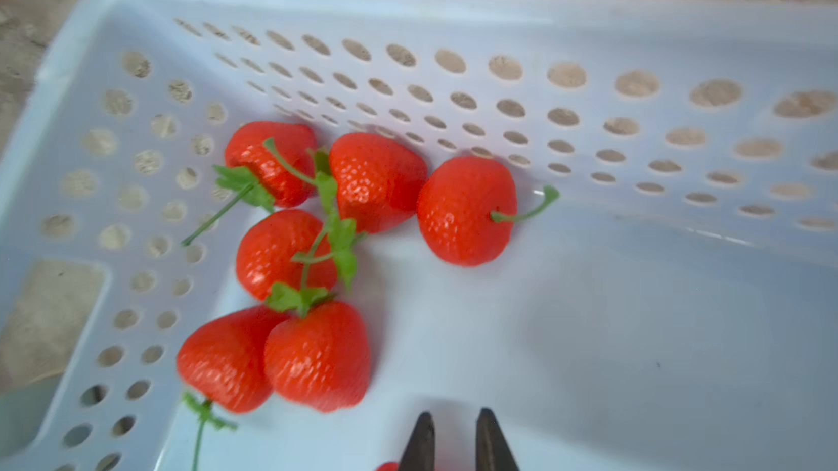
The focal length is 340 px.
How wide is the strawberry @ [379, 171], so I know how far to open the claw (centimetres)? Return JSON. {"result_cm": 3.6}
Where along the depth axis is the strawberry @ [379, 171], counting from the camera (centimetres)? Return JSON. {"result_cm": 13.1}
